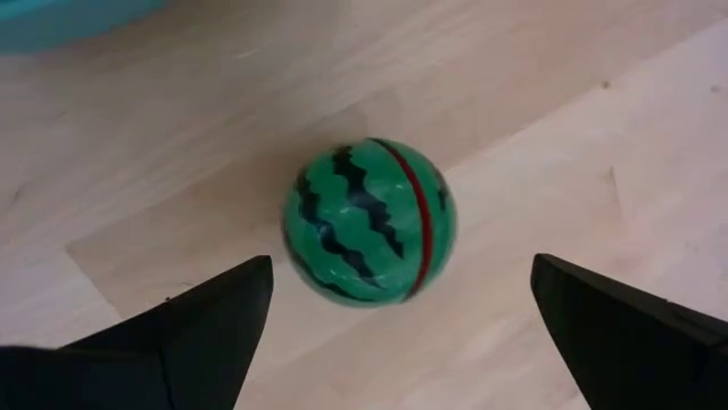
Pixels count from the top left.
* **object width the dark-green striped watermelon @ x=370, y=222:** 2.1 inches
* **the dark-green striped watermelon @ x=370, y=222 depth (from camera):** 4.2 inches
